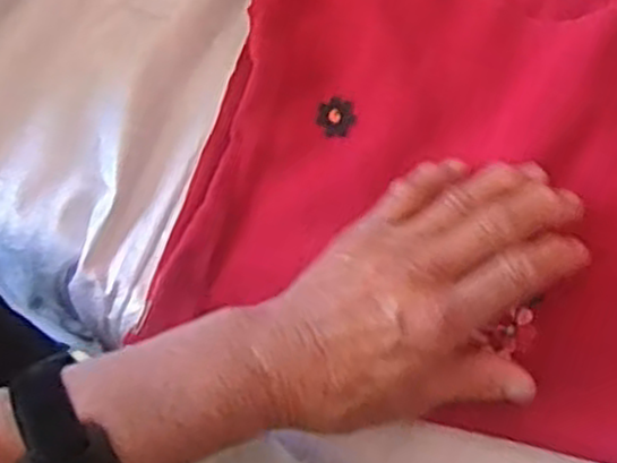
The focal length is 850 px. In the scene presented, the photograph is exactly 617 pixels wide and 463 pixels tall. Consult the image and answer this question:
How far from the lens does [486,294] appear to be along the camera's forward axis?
369mm

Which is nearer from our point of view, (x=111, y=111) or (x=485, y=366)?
(x=485, y=366)

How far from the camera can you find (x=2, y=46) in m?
0.481

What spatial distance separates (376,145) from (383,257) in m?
0.089

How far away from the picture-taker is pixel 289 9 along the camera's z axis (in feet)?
1.526

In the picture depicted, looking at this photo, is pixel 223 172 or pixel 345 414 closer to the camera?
pixel 345 414

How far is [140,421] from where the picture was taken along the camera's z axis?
34.5cm

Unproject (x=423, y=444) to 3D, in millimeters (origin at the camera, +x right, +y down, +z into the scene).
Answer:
(57, 103, 421)

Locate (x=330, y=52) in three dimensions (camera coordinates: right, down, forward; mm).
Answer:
(12, -99, 464)

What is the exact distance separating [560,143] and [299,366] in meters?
0.188

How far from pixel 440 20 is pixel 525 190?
0.421ft

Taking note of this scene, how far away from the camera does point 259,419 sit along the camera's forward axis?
359mm

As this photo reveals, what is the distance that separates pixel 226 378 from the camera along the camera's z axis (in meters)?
0.358

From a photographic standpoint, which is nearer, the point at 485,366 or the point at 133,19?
the point at 485,366

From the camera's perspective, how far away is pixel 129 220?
1.519 ft

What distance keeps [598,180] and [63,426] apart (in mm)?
277

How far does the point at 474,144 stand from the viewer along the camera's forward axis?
445 millimetres

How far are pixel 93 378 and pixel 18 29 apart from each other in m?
0.228

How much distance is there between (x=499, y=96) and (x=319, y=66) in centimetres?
10.0

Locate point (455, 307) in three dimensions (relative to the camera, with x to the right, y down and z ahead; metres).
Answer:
(0.064, 0.032, 0.365)

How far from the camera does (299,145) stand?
1.481ft
